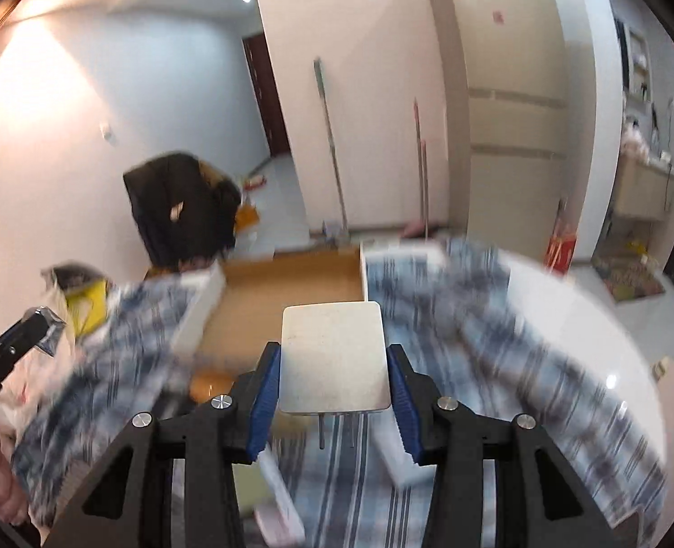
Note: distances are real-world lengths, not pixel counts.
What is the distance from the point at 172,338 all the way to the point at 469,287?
0.435m

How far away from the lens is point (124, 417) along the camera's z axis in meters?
0.257

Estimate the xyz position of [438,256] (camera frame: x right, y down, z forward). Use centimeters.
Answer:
(16.4, -2.9, 42.6)

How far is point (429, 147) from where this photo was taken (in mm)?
1421

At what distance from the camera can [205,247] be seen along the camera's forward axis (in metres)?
1.454

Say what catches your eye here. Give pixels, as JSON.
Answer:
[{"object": "glossy white tabletop", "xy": [611, 379]}]

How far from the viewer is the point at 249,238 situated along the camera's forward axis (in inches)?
83.24

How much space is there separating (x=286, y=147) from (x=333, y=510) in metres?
4.480

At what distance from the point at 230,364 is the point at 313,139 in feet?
4.961

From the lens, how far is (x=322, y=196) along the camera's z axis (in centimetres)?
172.9

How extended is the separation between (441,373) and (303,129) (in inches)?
61.35

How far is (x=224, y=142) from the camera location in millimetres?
2856

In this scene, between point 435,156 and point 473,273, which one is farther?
point 435,156

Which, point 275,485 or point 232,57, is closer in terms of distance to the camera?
point 275,485

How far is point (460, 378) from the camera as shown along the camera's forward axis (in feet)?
0.859

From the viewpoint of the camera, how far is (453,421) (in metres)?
0.067

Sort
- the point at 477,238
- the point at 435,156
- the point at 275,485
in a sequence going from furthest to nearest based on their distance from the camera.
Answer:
the point at 435,156 → the point at 477,238 → the point at 275,485

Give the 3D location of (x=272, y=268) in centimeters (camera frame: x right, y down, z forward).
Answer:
(-9.9, -0.9, 42.3)
